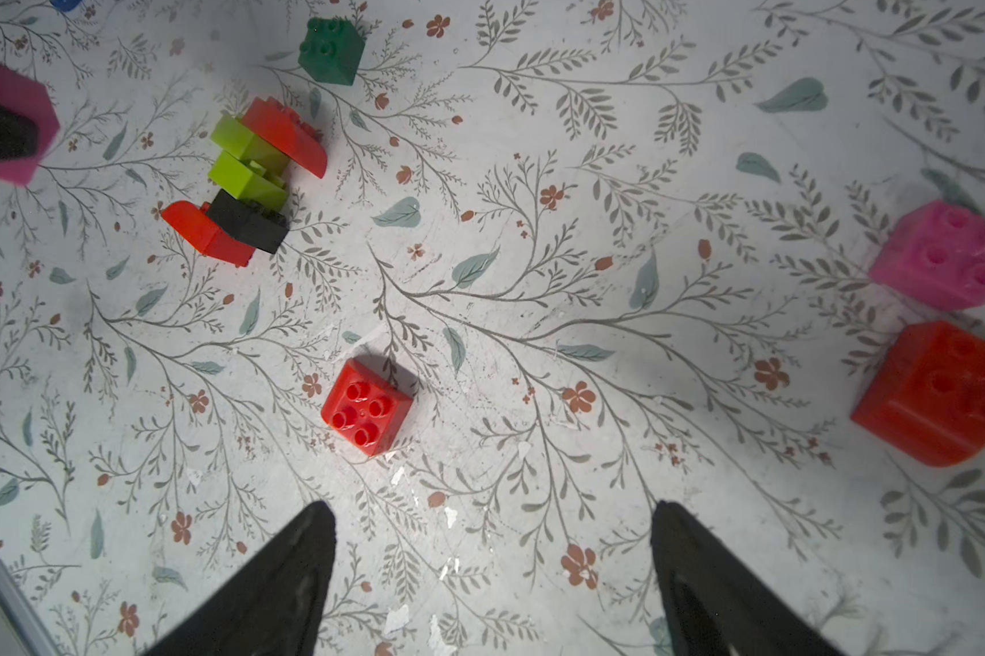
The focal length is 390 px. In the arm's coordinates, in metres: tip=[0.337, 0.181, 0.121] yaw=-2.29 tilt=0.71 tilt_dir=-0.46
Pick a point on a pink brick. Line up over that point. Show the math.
Pink brick: pixel (944, 255)
Where the gripper would land: (546, 457)
Offset right in the picture ≈ 0.166 m
Offset up in the picture ≈ 0.083 m
Picture right, in the arm's axes = (cos(yaw), sin(yaw)) = (cos(-2.29), sin(-2.29)) = (-0.659, -0.752)
Picture up, in the arm's axes = (-sin(yaw), cos(yaw)) = (0.752, -0.659)
Move = offset right · picture right + offset up · picture up = 0.166 · (-0.659, -0.752) + 0.083 · (0.752, -0.659) = (-0.047, -0.180) m
New position = tip + move = (0.337, 0.181) + (-0.047, -0.180) = (0.290, 0.001) m
Distance to move = √((-0.047)² + (-0.180)²) = 0.186 m
Already lined up (within 0.02 m)? 0.186 ≥ 0.02, so no
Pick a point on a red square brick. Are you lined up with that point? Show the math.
Red square brick: pixel (366, 406)
Where the gripper would land: (546, 457)
Offset right in the picture ≈ -0.095 m
Offset up in the picture ≈ 0.024 m
Picture right, in the arm's axes = (cos(yaw), sin(yaw)) = (cos(-2.29), sin(-2.29)) = (-0.659, -0.752)
Picture up, in the arm's axes = (-sin(yaw), cos(yaw)) = (0.752, -0.659)
Move = offset right · picture right + offset up · picture up = -0.095 · (-0.659, -0.752) + 0.024 · (0.752, -0.659) = (0.081, 0.056) m
New position = tip + move = (0.337, 0.181) + (0.081, 0.056) = (0.418, 0.237) m
Distance to move = √(0.081² + 0.056²) = 0.098 m
Lined up (within 0.02 m)? 0.098 ≥ 0.02, so no
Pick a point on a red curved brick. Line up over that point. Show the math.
Red curved brick: pixel (940, 397)
Where the gripper would land: (546, 457)
Offset right in the picture ≈ 0.158 m
Offset up in the picture ≈ 0.031 m
Picture right, in the arm's axes = (cos(yaw), sin(yaw)) = (cos(-2.29), sin(-2.29)) = (-0.659, -0.752)
Picture up, in the arm's axes = (-sin(yaw), cos(yaw)) = (0.752, -0.659)
Move = offset right · picture right + offset up · picture up = 0.158 · (-0.659, -0.752) + 0.031 · (0.752, -0.659) = (-0.081, -0.139) m
New position = tip + move = (0.337, 0.181) + (-0.081, -0.139) = (0.256, 0.042) m
Distance to move = √((-0.081)² + (-0.139)²) = 0.161 m
Already lined up (within 0.02 m)? 0.161 ≥ 0.02, so no
